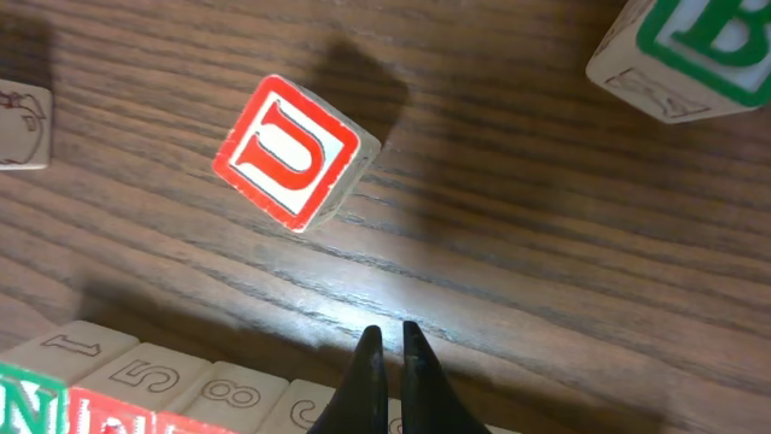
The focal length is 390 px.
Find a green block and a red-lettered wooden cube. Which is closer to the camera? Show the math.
Green block: at (33, 393), depth ≈ 12.1 cm
Red-lettered wooden cube: at (295, 156), depth ≈ 9.8 cm
Comparison: 9.8 < 12.1
Closer: red-lettered wooden cube
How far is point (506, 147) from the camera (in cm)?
11.8
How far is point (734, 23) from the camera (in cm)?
7.9
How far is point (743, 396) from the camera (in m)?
0.116
